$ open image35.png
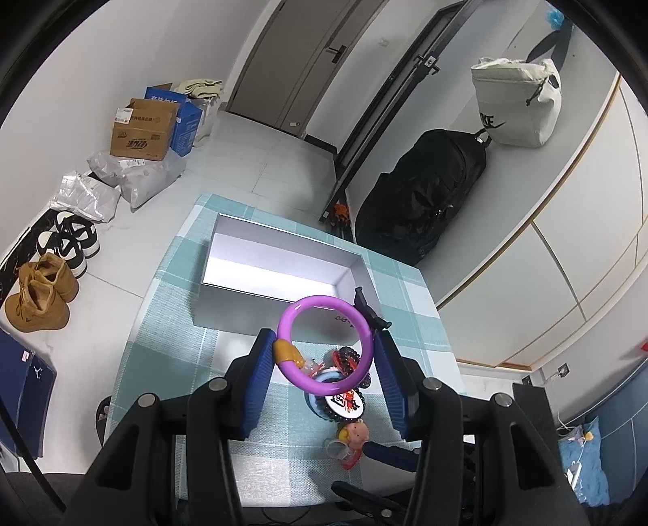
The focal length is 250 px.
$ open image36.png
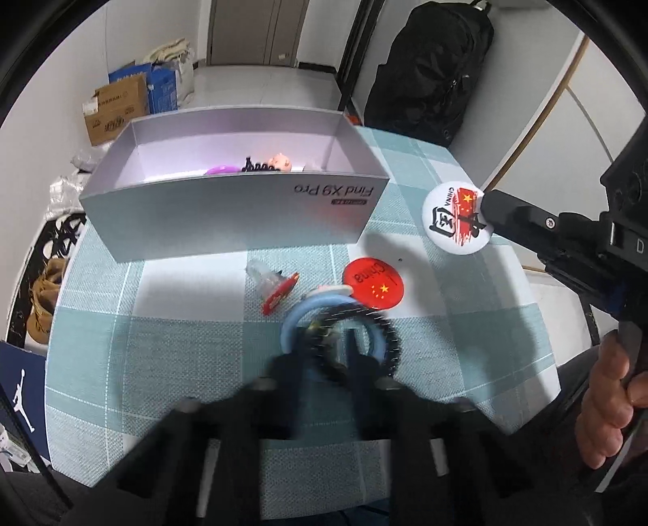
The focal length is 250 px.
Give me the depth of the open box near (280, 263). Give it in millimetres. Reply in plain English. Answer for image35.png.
295 millimeters from the camera.

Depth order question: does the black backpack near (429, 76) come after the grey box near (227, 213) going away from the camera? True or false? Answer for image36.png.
True

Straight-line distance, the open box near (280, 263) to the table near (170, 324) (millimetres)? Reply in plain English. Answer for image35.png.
Roughly 146 millimeters in a straight line.

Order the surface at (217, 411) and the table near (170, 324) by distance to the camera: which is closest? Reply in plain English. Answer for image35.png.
The surface at (217, 411) is nearer.

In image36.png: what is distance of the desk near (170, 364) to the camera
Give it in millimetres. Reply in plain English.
Roughly 112 millimeters.

